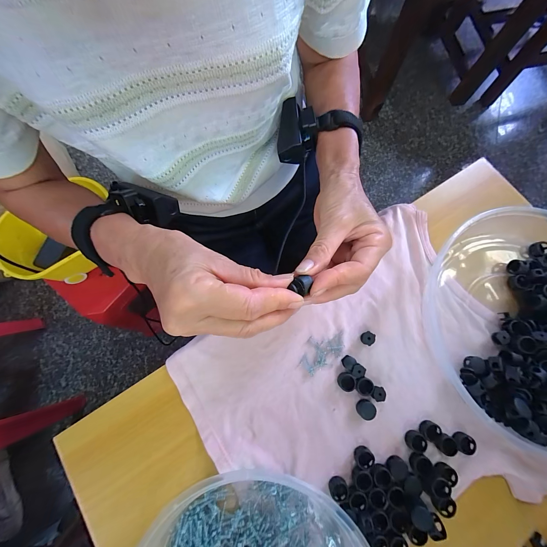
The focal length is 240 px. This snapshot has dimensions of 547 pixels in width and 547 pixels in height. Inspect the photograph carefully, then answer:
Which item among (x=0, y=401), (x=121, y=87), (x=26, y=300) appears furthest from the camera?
(x=26, y=300)

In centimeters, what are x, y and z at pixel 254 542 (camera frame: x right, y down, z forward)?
(-1.7, 23.5, 21.2)

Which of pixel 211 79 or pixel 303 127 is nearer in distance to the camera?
pixel 211 79

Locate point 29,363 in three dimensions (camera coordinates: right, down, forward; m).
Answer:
(-0.800, 0.296, 0.797)

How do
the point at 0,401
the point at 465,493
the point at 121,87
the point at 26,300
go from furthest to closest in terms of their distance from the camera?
the point at 26,300, the point at 0,401, the point at 465,493, the point at 121,87

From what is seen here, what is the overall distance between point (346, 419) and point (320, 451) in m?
0.039

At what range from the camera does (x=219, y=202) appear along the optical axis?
30.6cm

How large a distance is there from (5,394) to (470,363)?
1171mm

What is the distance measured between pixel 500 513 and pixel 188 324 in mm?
339

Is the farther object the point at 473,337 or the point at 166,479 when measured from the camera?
the point at 473,337

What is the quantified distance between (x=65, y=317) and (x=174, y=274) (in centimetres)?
91.5

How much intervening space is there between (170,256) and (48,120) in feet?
0.575

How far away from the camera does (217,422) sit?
0.798 ft

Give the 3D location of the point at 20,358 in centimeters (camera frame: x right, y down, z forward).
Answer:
(-82.3, 27.7, 79.1)

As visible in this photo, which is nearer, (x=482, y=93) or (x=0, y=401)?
(x=0, y=401)

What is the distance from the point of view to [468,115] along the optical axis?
955mm

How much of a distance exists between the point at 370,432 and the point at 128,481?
240mm

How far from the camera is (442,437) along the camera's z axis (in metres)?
0.234

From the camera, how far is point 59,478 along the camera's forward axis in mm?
703

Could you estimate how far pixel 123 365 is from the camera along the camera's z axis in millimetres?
768

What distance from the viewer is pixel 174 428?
0.248 meters

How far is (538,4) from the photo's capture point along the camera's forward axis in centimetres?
65.7

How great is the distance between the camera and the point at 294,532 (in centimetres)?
21.7
